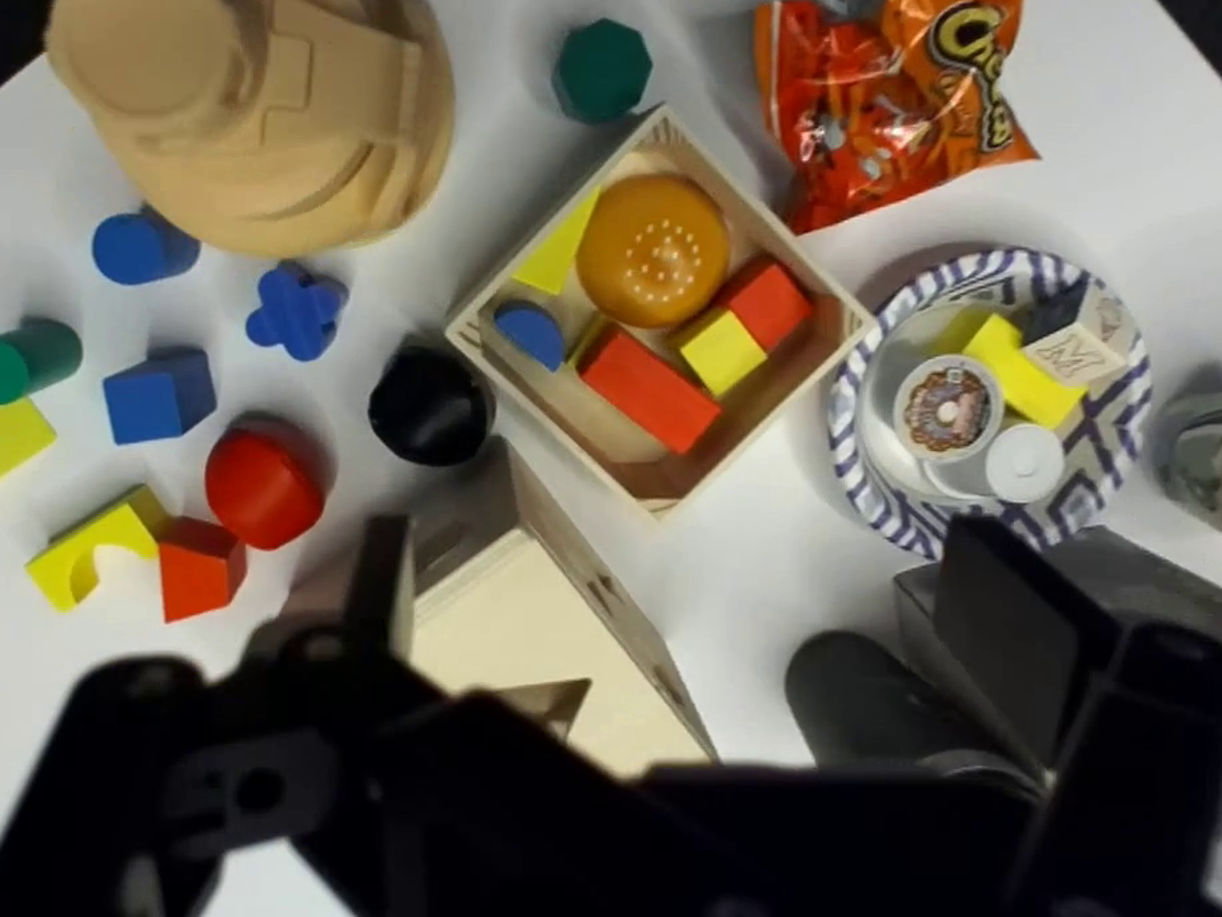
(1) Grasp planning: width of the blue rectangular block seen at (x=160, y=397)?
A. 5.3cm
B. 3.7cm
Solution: B
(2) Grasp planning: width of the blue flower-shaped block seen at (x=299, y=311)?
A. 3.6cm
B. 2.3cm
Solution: A
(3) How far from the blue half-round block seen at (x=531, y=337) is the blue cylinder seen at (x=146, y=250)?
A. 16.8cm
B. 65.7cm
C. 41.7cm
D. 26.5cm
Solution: A
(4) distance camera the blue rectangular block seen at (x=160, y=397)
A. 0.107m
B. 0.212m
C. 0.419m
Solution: C
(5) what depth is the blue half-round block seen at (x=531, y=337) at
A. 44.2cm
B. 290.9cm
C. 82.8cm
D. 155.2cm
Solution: A
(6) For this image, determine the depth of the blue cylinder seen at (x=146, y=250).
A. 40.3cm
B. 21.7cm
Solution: A
